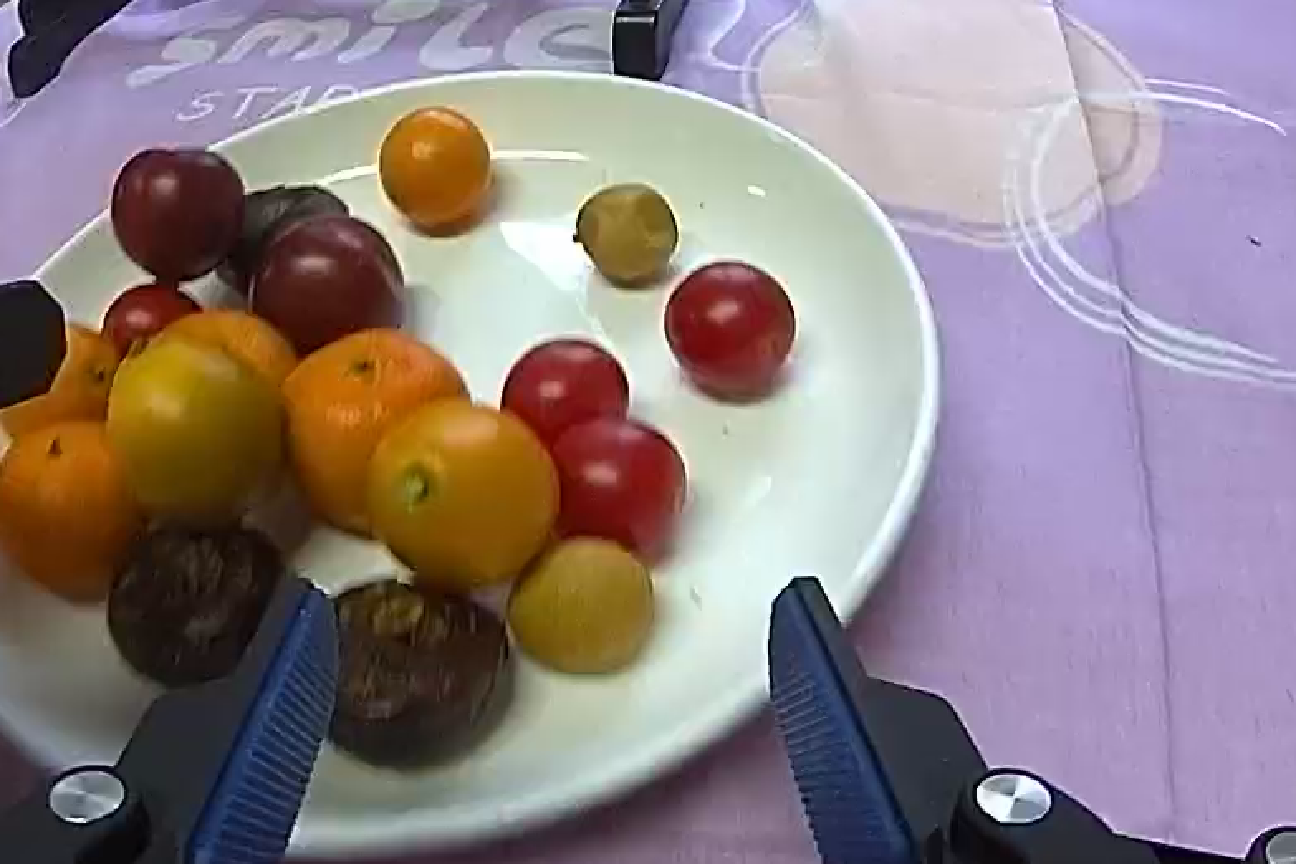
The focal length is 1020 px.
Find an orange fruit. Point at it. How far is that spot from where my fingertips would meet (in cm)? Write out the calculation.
Where the fingertips would meet: at (562, 623), depth ~ 12.9 cm
Orange fruit: at (361, 384), depth ~ 21.7 cm
Ahead = object depth - fingertip depth = 21.7 - 12.9 = 8.8 cm
Right of the fingertips ~ -4.2 cm
Down from the fingertips ~ -2.7 cm
Total distance = sqrt(ahead**2 + right**2 + down**2) = sqrt(8.8**2 + (-4.2)**2 + (-2.7)**2) = 10.1 cm
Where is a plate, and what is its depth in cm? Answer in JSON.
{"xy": [801, 482], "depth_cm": 22.1}
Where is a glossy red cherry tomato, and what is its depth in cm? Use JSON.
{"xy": [563, 384], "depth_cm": 22.9}
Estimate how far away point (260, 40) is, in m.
0.457
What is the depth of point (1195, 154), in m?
0.291
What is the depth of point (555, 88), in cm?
32.5
